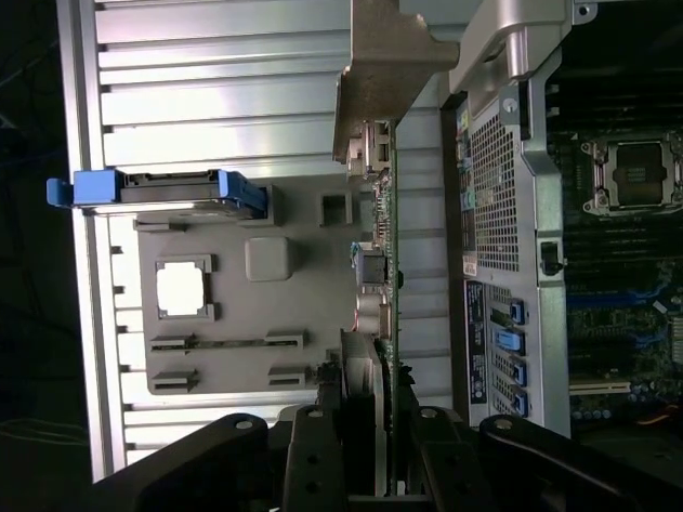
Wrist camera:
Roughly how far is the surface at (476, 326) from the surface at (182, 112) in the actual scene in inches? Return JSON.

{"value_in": 14.0}

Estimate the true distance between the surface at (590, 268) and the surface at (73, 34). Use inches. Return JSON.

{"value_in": 21.9}

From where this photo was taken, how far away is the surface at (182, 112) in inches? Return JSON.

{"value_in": 16.6}

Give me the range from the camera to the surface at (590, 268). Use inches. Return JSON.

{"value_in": 15.7}

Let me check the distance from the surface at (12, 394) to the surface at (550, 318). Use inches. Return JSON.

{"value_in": 63.9}

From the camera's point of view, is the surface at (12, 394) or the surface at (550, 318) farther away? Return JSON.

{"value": "surface at (12, 394)"}

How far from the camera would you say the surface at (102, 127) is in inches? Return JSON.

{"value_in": 16.6}

